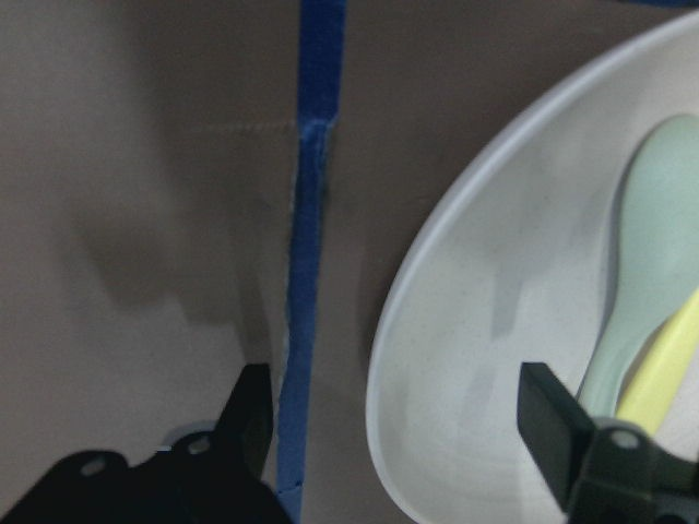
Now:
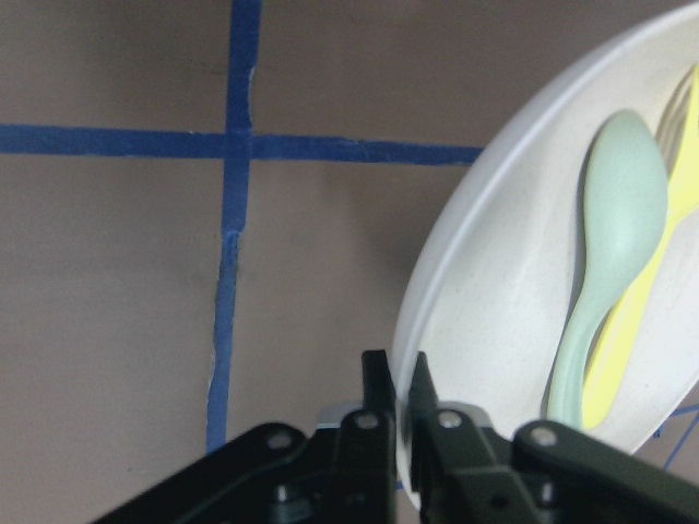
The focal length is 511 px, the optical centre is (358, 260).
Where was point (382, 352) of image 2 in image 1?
on the gripper
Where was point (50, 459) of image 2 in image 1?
hidden
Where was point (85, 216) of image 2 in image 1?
[59, 80]
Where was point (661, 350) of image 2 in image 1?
out of view
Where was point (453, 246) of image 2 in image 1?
moved
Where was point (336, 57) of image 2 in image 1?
out of view
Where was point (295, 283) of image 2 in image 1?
[416, 220]
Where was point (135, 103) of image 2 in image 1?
out of view
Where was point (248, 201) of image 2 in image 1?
[344, 62]
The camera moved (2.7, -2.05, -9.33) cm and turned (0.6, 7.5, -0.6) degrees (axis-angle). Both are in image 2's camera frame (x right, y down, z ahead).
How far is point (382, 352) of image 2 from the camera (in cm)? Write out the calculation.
Match in image 1: it moves with the camera, so can't triangulate
Depth ≈ 15.4 cm
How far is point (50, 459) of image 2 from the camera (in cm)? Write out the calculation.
Match in image 1: hidden, so can't triangulate
Depth ≈ 23.9 cm
